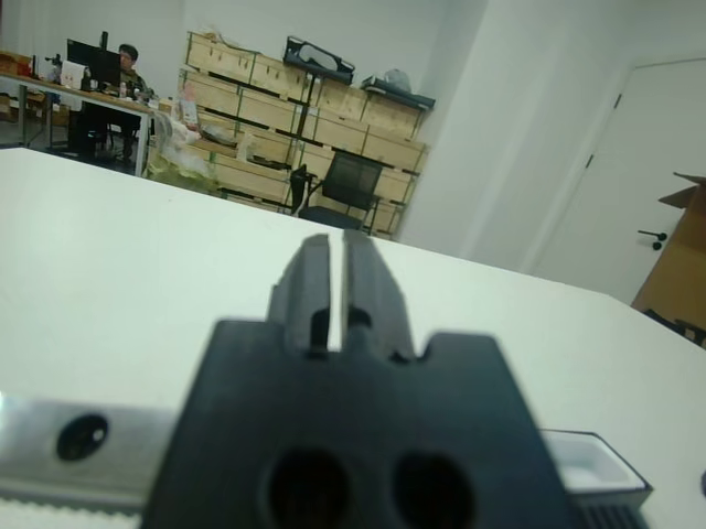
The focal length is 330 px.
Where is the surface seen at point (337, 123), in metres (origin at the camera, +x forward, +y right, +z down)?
(2.485, 0.026, -1.086)

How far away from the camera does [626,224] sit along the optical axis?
2077mm

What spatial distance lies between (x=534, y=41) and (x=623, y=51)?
2.391 ft

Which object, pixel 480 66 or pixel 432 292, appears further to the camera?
pixel 480 66

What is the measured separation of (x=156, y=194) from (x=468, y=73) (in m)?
2.501

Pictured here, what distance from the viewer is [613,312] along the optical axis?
681 mm

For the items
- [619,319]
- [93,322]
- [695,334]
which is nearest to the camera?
[93,322]

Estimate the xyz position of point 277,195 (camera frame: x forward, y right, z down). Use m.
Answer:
(2.495, -0.431, -0.541)

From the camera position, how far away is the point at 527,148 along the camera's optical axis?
2503 mm

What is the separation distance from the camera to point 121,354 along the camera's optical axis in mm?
211

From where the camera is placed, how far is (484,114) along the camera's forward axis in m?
2.416

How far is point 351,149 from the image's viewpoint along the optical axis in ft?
8.383

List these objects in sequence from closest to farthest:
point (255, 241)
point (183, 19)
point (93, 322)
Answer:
point (93, 322) → point (255, 241) → point (183, 19)

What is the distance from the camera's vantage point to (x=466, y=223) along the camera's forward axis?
2.674 metres

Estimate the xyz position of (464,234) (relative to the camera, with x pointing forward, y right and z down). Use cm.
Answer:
(270.4, 109.1, -26.5)

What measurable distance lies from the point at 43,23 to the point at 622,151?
192.61 inches

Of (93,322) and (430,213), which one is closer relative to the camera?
(93,322)

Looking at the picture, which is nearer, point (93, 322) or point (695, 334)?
point (93, 322)

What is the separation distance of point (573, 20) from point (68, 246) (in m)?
3.250

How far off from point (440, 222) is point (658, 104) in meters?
1.547

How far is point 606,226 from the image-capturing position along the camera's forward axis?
220.0 centimetres

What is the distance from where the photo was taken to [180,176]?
83.03 inches

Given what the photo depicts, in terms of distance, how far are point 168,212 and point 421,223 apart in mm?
2393
